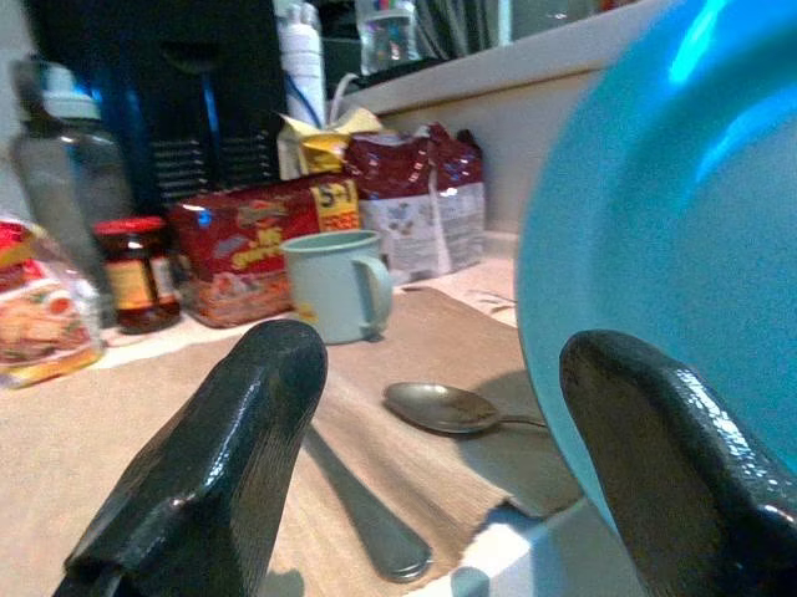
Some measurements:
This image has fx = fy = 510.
[request] Grasp planning: width of the mug near <341, 285>? Reply in plain English.
[reply] About 81 mm across.
[request] Work out how far the mug near <341, 285> is from the plate near <660, 230>. Reply in plain English.
[reply] Approximately 254 mm.
[request] At what distance from the camera does the plate near <660, 230> appear? Reply in plain English.
[reply] That's 179 mm.
